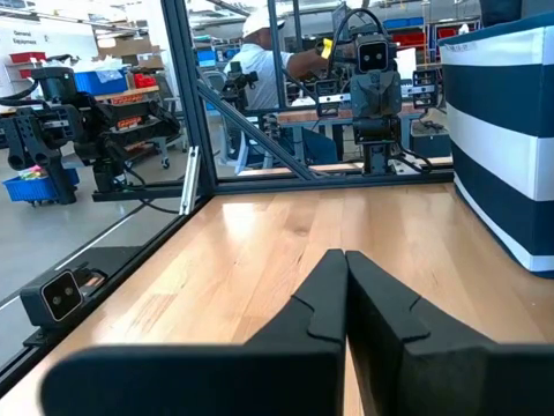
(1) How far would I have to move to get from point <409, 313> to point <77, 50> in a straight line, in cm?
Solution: 598
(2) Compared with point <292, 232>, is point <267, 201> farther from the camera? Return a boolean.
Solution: True
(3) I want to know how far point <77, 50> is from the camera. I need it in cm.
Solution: 505
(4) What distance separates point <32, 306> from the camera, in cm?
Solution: 41
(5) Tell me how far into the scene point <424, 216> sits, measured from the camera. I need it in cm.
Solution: 58
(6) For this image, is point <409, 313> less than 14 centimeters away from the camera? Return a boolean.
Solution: True
